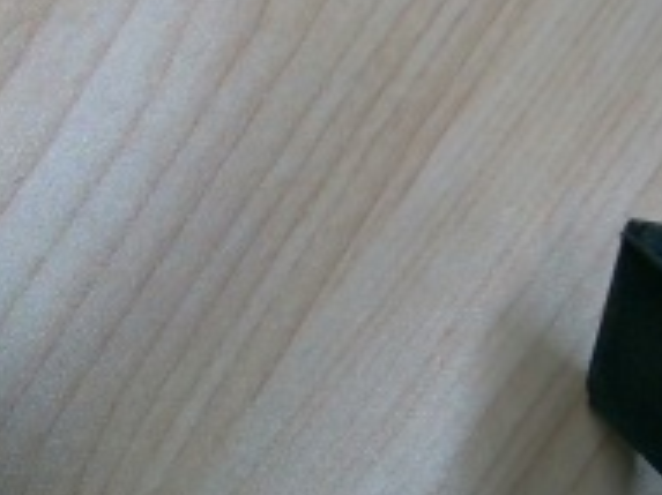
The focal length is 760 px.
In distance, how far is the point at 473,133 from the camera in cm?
11.7

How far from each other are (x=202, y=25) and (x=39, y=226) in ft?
0.136

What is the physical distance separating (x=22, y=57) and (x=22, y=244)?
0.102 ft

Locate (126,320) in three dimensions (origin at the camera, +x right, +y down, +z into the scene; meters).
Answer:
(-0.027, 0.009, 0.095)

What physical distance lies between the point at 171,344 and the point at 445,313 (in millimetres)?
36

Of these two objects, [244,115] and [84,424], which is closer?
[84,424]

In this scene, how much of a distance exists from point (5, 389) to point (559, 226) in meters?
0.078

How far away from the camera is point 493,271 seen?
108mm

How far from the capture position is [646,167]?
120mm

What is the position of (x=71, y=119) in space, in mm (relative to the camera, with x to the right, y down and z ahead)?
(-38, -19, 105)

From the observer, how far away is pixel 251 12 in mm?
119

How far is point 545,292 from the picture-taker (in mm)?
108

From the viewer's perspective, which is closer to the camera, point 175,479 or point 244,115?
point 175,479

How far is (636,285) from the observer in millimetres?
87

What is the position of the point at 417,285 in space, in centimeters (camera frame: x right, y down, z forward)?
(1.1, 0.5, 10.5)

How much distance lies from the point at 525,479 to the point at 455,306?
0.076 ft

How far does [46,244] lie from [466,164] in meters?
0.061

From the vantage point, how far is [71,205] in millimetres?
100

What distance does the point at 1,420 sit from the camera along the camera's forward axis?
0.087m

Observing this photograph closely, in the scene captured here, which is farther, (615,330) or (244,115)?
(244,115)

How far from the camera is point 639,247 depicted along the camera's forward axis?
86 millimetres
